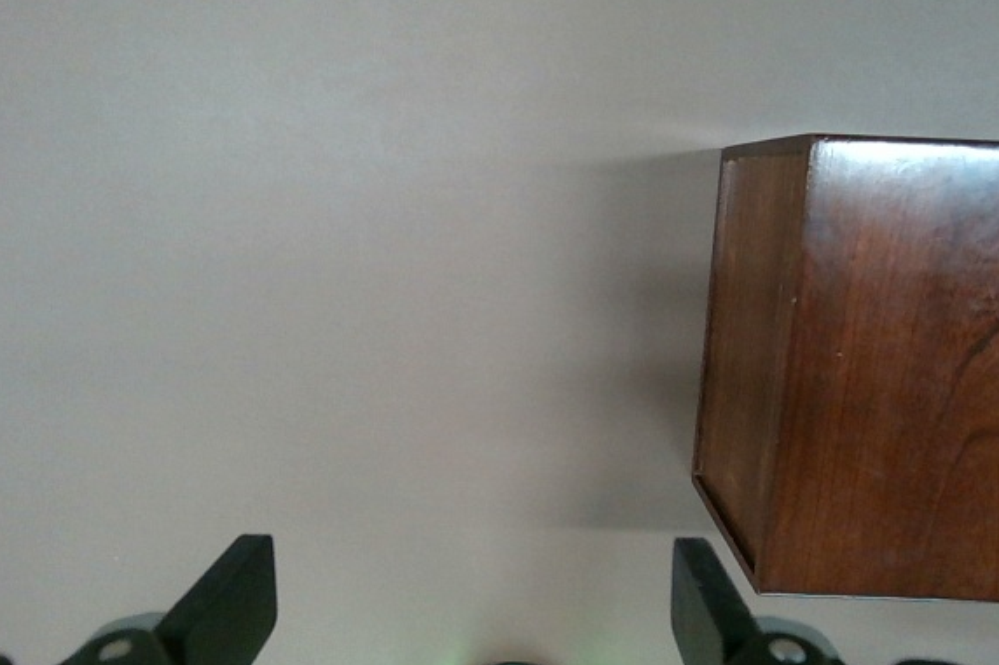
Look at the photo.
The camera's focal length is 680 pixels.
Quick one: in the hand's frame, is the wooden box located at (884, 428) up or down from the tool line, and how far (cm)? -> 4.6 cm down
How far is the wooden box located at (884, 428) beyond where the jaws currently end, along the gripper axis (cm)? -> approx. 32.2 cm
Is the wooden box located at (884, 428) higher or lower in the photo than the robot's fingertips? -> higher
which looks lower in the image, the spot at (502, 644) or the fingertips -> the spot at (502, 644)
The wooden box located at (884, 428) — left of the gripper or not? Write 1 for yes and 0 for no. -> 0
